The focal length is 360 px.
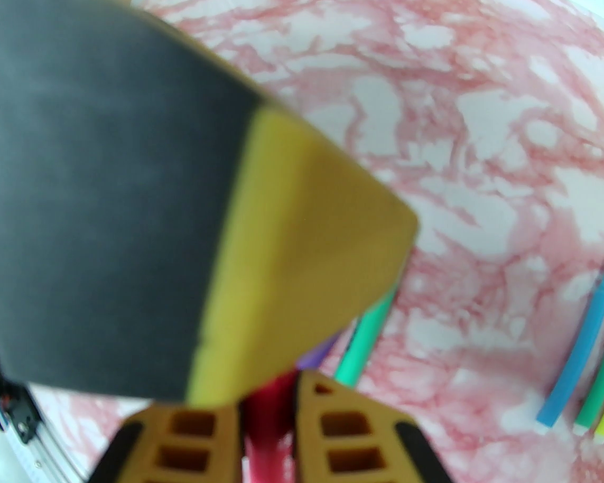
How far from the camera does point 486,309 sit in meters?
0.194

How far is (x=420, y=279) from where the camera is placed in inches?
8.37

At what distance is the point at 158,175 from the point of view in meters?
0.029

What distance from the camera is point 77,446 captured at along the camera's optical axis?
24.6cm

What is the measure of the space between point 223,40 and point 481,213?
316 millimetres

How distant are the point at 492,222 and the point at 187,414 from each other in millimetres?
211

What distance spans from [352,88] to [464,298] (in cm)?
18.4

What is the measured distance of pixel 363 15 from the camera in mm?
291

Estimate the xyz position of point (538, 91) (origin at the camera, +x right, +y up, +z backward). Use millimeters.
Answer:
(200, 117, -217)

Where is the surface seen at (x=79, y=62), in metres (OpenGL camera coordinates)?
(-0.019, 0.015, -0.023)

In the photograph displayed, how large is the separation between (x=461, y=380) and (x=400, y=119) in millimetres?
189

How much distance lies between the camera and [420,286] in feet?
0.693

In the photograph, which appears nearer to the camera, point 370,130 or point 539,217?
point 539,217

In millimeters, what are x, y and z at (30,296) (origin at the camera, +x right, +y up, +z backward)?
(-30, -7, -30)

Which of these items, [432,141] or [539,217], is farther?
[432,141]

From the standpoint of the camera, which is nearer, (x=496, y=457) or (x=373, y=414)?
(x=373, y=414)

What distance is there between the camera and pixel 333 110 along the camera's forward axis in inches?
10.56

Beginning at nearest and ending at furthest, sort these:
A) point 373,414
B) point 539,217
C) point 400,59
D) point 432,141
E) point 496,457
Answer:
1. point 373,414
2. point 496,457
3. point 539,217
4. point 432,141
5. point 400,59

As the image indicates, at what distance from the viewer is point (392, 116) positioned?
25.1cm

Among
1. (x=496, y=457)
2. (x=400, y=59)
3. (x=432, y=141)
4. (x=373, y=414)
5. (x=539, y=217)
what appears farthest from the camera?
(x=400, y=59)

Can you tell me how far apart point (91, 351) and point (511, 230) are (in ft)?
0.770

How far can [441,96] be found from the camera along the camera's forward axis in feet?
0.796

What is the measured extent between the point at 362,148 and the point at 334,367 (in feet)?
0.502
